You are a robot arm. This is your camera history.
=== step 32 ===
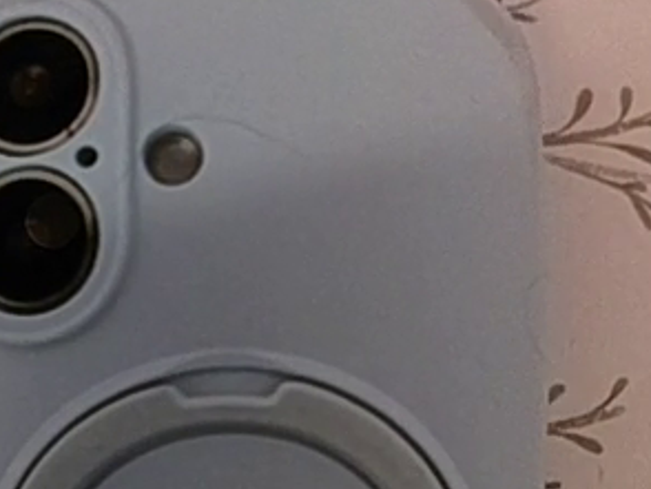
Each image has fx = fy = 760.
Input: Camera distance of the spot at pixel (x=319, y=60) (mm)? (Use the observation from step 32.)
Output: About 82 millimeters from the camera.
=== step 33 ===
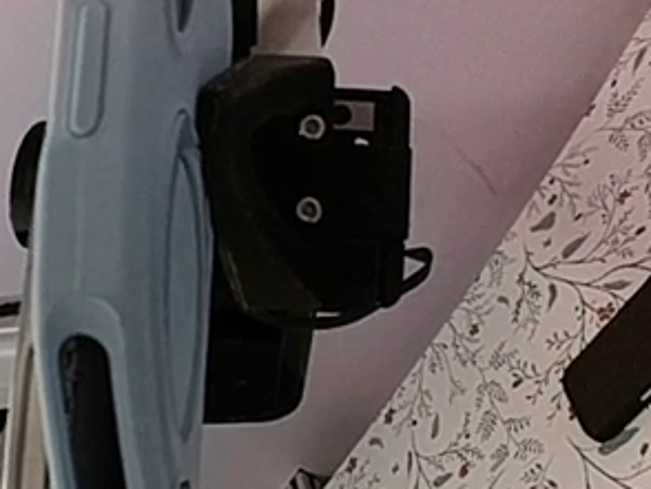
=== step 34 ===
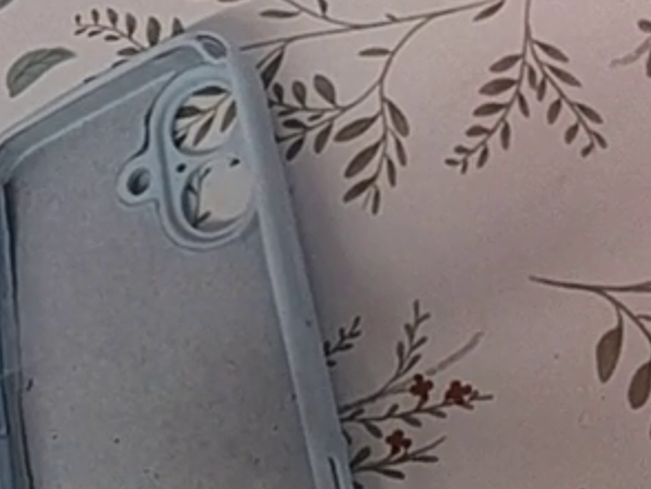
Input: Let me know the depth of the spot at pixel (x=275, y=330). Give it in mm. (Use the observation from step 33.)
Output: The camera is 304 millimeters from the spot at pixel (x=275, y=330).
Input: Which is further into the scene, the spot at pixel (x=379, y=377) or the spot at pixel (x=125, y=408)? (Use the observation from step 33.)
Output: The more distant is the spot at pixel (x=379, y=377).
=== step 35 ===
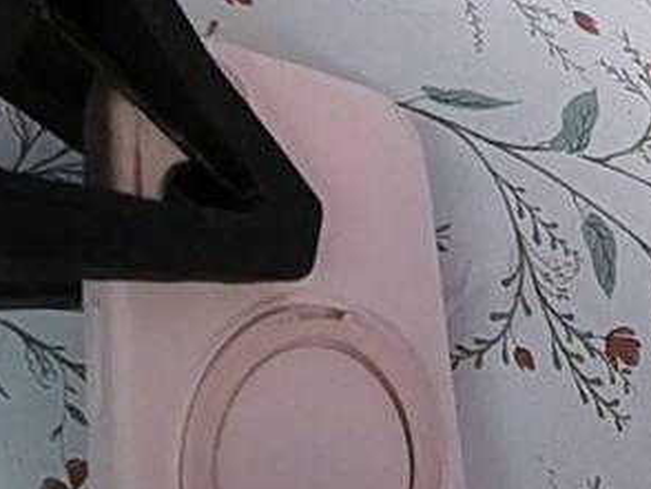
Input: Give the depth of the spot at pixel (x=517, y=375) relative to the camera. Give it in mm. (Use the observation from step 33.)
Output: Its depth is about 582 millimeters.
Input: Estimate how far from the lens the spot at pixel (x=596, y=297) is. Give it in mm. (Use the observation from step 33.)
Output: 548 millimeters, roughly.
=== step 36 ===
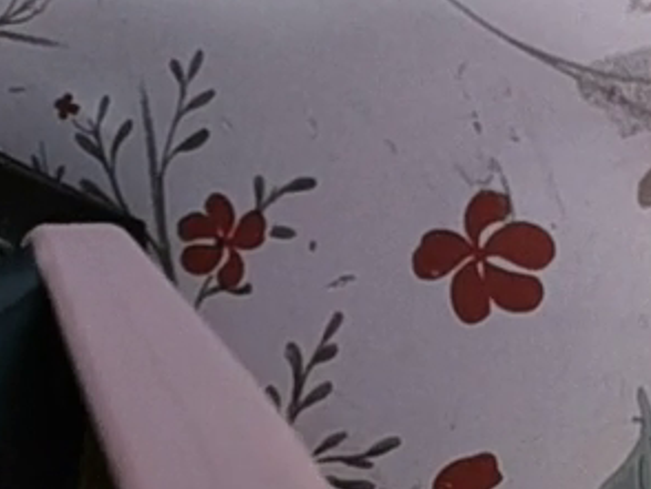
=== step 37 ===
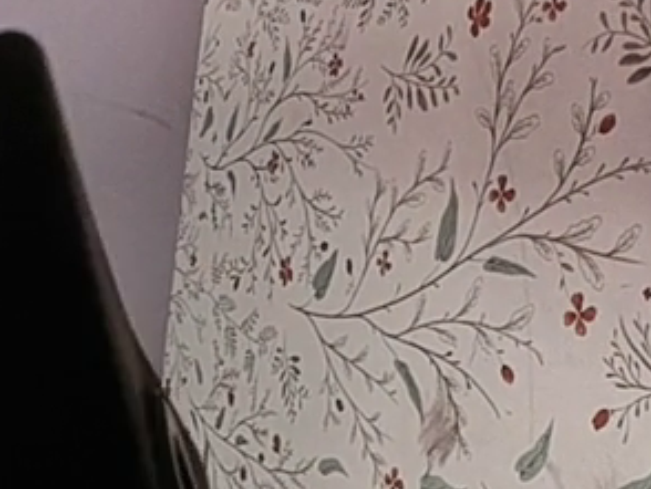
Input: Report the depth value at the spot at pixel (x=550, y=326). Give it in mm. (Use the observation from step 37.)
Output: 260 millimeters or so.
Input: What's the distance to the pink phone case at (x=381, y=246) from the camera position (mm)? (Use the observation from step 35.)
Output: Its depth is about 148 millimeters.
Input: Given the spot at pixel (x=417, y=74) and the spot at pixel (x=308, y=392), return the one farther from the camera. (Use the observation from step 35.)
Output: Farther: the spot at pixel (x=417, y=74)
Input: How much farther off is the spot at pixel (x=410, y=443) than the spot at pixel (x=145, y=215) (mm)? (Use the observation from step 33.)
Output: by 574 millimeters
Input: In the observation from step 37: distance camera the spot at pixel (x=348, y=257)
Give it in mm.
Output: The camera is 390 millimeters from the spot at pixel (x=348, y=257).
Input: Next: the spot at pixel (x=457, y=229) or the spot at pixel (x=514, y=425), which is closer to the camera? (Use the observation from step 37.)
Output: That's the spot at pixel (x=514, y=425).
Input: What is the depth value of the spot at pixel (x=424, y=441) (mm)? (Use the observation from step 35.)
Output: That's 141 millimeters.
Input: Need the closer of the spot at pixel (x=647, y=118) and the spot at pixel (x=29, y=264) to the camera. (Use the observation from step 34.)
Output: The closer one is the spot at pixel (x=647, y=118).
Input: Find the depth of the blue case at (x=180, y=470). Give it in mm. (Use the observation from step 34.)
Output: The blue case at (x=180, y=470) sits about 140 millimeters away.
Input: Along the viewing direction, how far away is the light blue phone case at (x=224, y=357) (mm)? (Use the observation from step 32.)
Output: The light blue phone case at (x=224, y=357) sits about 77 millimeters away.
